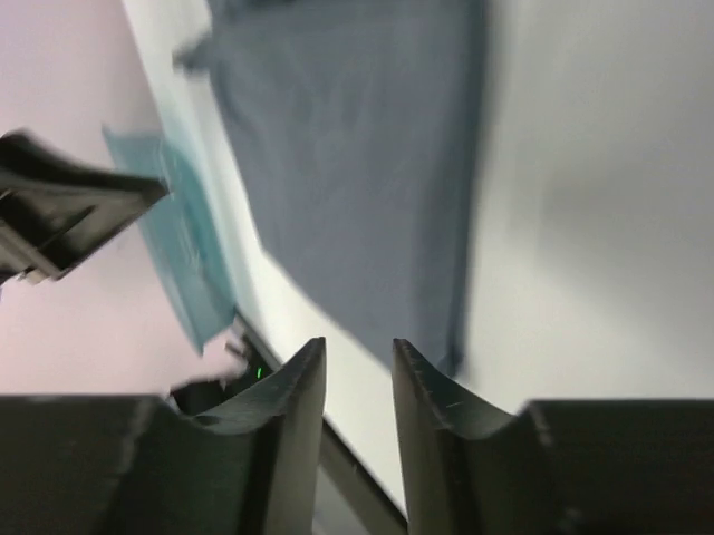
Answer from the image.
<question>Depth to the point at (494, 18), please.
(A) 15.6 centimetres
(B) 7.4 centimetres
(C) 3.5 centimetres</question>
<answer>A</answer>
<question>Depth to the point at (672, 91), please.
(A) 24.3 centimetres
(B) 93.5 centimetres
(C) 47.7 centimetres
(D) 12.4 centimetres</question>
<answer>D</answer>
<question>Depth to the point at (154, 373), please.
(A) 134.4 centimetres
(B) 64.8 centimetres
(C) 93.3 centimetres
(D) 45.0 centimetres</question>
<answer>C</answer>
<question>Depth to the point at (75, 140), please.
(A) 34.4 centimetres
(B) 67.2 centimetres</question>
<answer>B</answer>
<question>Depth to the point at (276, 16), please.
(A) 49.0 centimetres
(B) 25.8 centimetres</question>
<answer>B</answer>
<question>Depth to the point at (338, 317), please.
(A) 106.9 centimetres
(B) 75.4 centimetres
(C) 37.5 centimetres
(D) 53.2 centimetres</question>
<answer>C</answer>
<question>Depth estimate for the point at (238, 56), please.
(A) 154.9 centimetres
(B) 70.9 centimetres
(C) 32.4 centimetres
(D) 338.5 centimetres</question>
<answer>C</answer>
